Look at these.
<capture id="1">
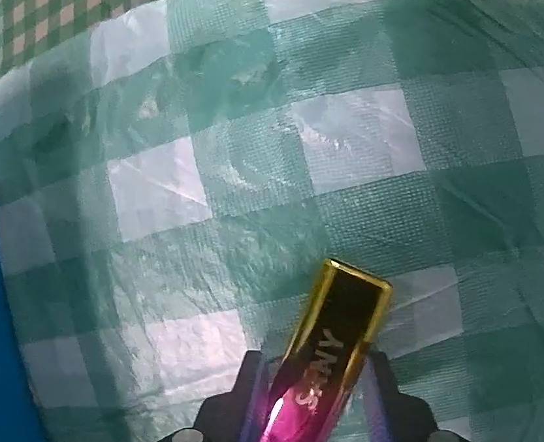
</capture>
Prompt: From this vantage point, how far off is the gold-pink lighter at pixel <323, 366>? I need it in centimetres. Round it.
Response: Approximately 11 cm

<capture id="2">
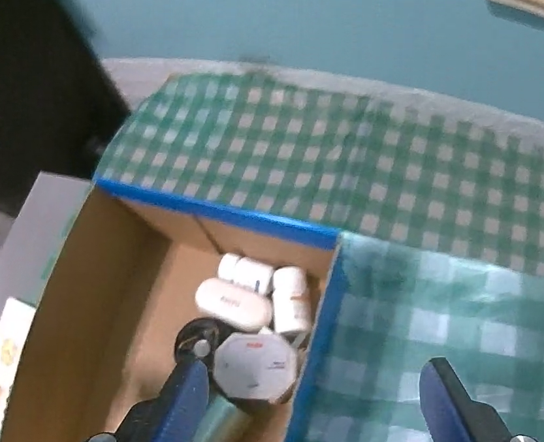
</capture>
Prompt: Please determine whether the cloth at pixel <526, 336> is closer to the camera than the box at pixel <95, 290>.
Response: Yep

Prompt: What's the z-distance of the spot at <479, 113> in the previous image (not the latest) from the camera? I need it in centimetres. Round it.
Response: Approximately 11 cm

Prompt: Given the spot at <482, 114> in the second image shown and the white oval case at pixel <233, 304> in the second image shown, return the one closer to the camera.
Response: The white oval case at pixel <233, 304> in the second image shown

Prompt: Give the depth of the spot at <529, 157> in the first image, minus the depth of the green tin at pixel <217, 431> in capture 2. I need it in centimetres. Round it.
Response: -18 cm

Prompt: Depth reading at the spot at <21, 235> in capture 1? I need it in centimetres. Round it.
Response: Approximately 14 cm

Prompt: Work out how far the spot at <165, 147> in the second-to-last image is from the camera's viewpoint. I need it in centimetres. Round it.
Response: Approximately 13 cm

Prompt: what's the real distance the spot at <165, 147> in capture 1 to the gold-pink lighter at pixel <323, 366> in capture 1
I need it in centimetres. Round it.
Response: Approximately 8 cm

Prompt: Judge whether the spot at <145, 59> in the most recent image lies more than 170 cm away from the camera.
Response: Nope

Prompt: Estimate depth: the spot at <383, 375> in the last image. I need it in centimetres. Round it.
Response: Approximately 32 cm

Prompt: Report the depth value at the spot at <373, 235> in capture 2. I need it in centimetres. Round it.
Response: Approximately 73 cm

